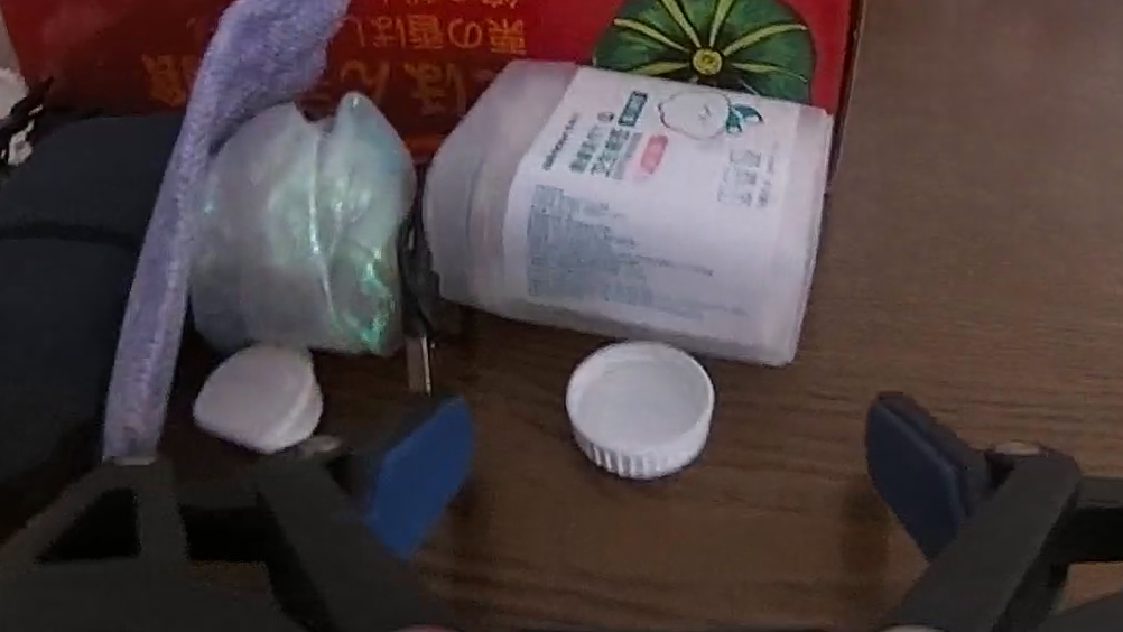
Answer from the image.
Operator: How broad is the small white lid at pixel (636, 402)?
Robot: 1.2in
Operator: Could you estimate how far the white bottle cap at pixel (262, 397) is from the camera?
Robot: 6.2in
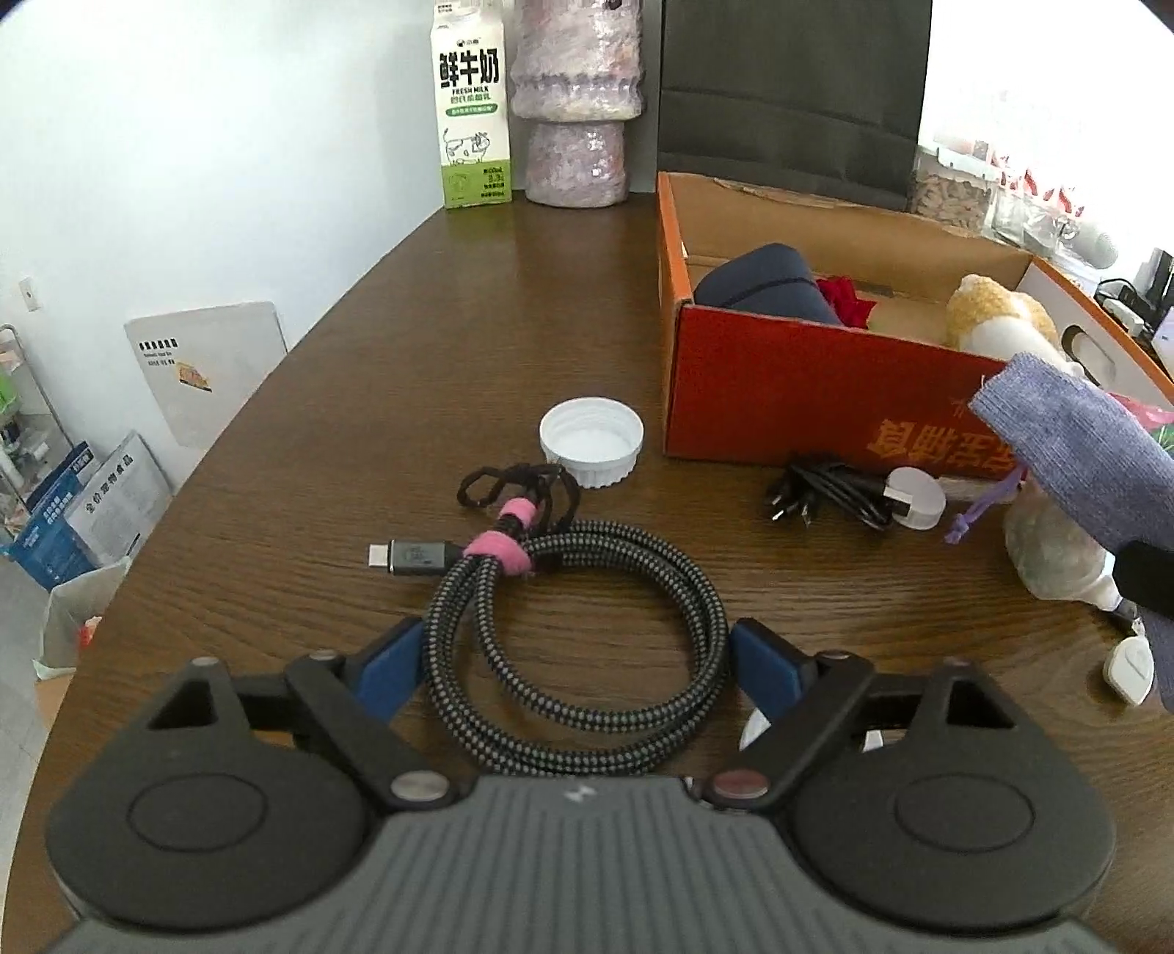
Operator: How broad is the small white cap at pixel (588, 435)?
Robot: 1.6in
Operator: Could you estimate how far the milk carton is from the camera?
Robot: 15.0in
